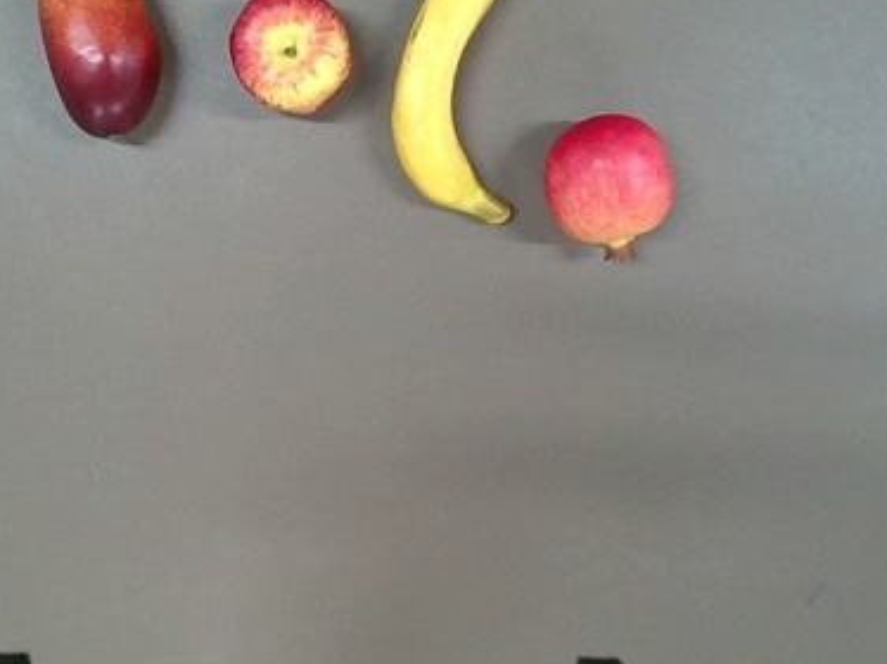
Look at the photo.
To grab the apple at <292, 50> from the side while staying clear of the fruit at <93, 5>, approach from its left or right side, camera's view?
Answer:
right
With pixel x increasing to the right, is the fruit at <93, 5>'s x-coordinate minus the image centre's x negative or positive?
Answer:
negative
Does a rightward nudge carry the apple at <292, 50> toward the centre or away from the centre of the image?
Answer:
toward the centre
